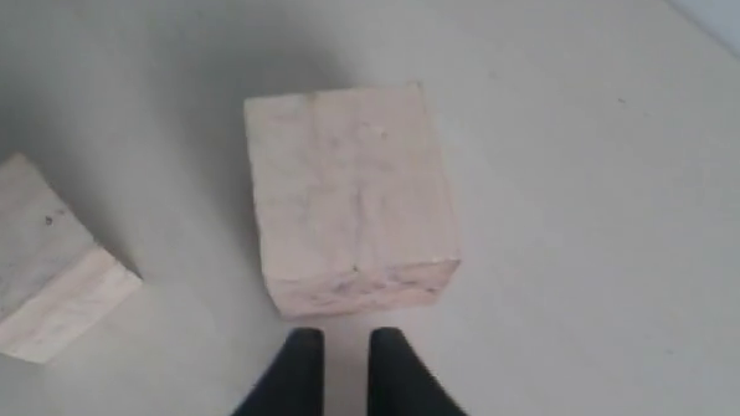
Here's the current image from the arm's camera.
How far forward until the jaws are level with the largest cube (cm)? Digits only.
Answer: 11.3
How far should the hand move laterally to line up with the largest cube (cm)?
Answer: 0.3 right
